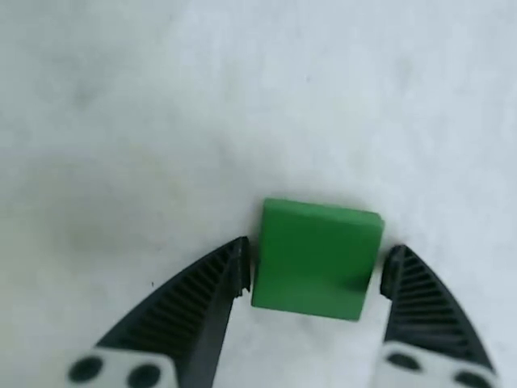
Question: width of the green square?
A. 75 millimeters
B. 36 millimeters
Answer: B

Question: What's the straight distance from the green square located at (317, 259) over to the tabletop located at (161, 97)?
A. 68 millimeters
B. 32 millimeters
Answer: A

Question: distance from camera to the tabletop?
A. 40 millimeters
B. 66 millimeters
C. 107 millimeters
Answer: C

